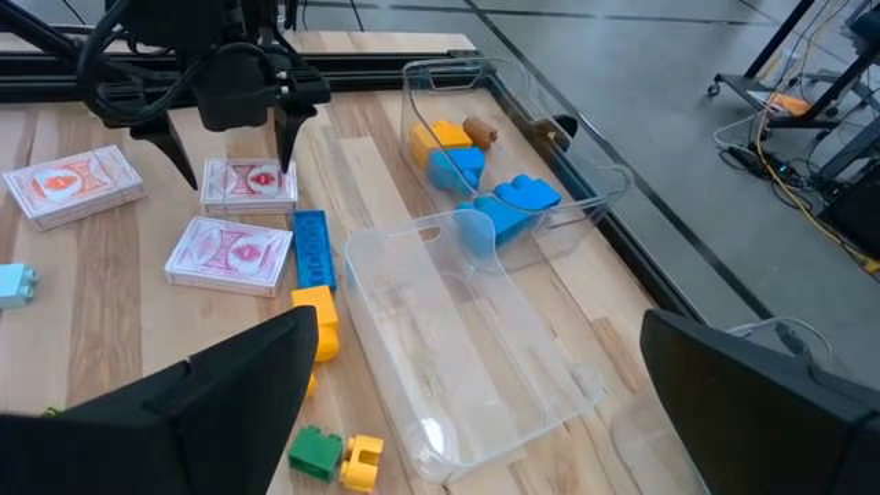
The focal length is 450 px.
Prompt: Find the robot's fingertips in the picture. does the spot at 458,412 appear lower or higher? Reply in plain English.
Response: The spot at 458,412 is lower in the picture.

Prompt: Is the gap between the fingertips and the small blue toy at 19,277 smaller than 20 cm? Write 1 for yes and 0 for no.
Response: 0

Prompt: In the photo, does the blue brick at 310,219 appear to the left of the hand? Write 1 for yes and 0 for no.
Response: 1

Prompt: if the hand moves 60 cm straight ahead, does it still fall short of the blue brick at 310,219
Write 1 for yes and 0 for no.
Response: 0

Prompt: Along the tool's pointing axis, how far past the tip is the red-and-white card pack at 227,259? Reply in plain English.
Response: Close to 27.3 cm.

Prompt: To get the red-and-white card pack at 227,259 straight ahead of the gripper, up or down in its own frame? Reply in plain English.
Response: Shift down.

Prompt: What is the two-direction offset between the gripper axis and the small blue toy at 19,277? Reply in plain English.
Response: Go 33.9 cm left and 8.7 cm down.

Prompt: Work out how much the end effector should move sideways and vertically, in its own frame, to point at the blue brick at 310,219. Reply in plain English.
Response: The gripper should go 14.2 cm left and 7.5 cm down.

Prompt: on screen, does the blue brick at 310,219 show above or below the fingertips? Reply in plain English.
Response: In the image, the blue brick at 310,219 is above the fingertips.

